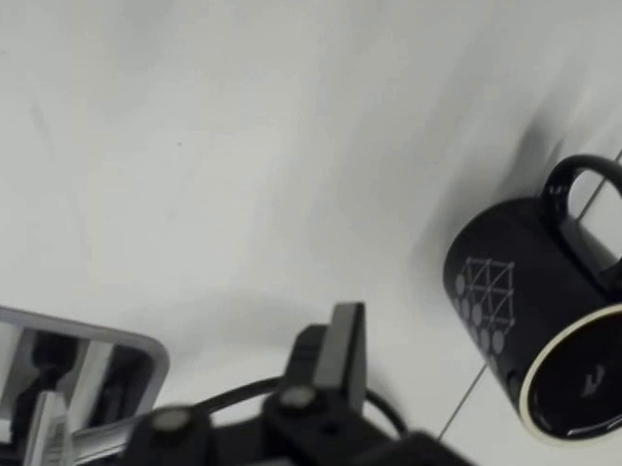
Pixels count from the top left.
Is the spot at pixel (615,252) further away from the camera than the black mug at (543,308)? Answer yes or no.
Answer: Yes.
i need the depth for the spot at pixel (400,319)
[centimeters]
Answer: 38.5
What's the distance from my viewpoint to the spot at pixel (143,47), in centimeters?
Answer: 29.6
